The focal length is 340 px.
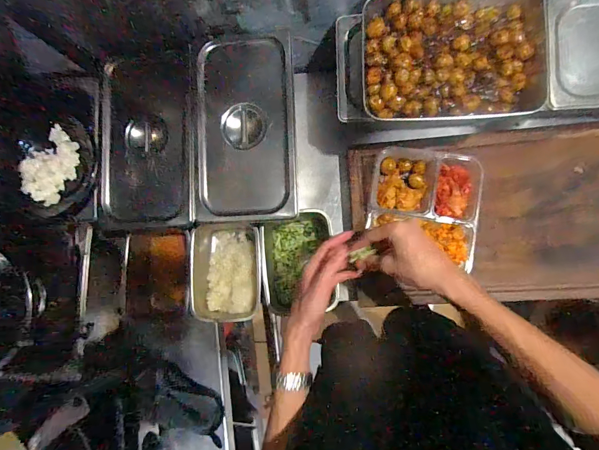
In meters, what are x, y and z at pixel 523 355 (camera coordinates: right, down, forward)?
(0.234, 0.136, 0.358)

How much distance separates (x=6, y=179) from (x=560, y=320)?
0.99 metres

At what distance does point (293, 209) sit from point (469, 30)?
38.1 cm

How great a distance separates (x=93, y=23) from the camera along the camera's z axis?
0.56 metres

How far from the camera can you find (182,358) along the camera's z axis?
0.71 metres

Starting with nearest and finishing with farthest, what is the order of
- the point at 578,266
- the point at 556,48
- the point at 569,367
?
1. the point at 569,367
2. the point at 556,48
3. the point at 578,266

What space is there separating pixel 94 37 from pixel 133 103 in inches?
4.39

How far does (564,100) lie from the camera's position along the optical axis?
0.51 metres

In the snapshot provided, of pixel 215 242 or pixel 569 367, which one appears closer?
pixel 569 367

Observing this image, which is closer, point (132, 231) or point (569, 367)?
point (569, 367)

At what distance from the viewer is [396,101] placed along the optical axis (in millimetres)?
516

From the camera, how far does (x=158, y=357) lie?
704 millimetres

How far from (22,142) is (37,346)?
14.52 inches

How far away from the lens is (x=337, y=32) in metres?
0.56

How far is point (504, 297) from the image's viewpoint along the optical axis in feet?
2.19

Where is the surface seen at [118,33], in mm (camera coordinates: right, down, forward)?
(-299, -317, 570)

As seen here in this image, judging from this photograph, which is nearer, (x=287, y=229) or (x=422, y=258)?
(x=422, y=258)

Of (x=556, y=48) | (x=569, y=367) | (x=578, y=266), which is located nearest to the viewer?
(x=569, y=367)

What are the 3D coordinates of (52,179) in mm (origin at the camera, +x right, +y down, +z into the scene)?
(-437, -81, 610)

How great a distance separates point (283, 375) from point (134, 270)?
1.308 feet

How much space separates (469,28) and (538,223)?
1.220ft

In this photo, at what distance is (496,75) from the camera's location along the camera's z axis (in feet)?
1.65

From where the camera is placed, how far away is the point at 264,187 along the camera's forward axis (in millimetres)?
574
